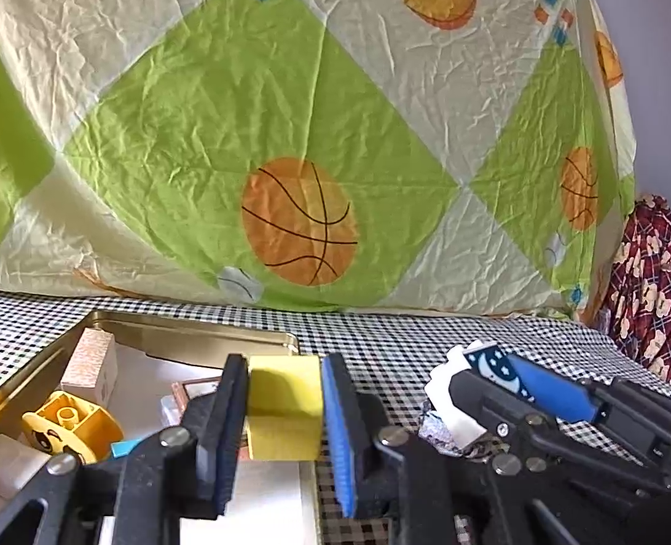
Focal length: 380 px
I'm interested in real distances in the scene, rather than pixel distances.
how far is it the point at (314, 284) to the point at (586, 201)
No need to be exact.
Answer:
56 cm
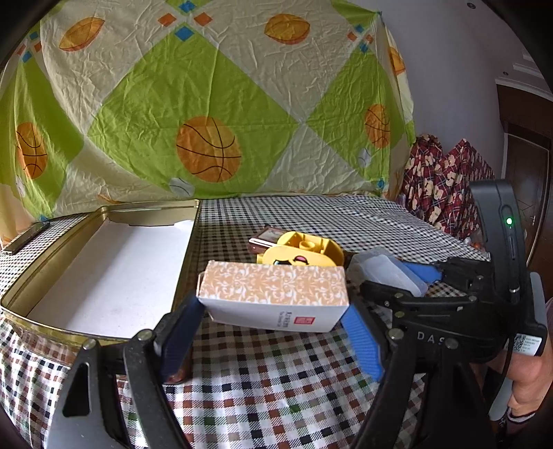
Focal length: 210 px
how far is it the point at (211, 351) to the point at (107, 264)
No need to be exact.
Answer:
19 cm
